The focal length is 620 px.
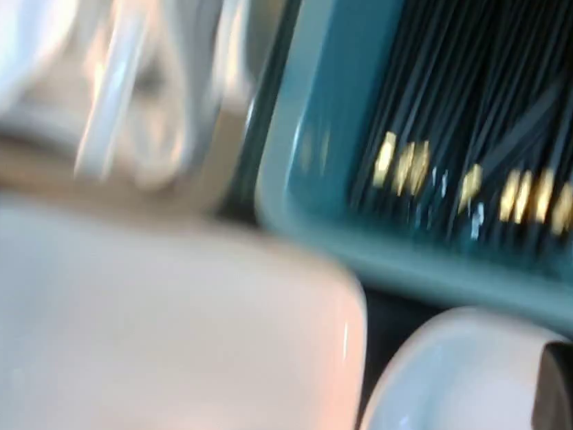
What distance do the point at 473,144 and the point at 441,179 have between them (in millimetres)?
25

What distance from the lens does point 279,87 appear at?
266mm

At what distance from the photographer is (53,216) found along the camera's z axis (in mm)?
353

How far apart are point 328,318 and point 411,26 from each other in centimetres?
16.1

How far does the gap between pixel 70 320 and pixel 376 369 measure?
0.560ft

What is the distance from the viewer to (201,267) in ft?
1.12

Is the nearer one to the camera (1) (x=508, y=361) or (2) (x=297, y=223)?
(2) (x=297, y=223)

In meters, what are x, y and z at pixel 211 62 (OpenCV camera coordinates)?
(-0.033, -0.068, 0.286)

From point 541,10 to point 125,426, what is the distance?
317mm

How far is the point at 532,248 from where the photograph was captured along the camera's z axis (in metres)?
0.31

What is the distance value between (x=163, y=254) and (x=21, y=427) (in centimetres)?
12.7

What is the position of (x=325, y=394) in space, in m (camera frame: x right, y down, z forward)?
(0.021, 0.094, 0.327)

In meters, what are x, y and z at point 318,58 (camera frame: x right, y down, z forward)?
(0.014, -0.066, 0.263)

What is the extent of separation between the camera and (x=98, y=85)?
0.29 meters

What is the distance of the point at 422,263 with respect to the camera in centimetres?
25.5

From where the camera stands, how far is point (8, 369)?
0.37m

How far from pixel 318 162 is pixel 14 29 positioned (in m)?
0.15

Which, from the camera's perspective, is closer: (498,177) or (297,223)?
(297,223)

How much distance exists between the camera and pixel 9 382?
366 mm

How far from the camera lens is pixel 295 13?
0.27 m

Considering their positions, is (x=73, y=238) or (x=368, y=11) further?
(x=73, y=238)
